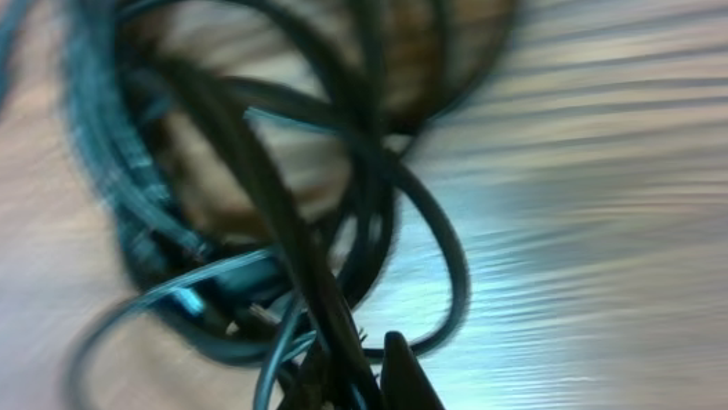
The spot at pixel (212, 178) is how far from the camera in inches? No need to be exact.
6 inches
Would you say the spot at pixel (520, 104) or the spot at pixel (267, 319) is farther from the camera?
The spot at pixel (267, 319)
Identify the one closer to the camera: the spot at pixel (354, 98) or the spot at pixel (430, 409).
The spot at pixel (430, 409)
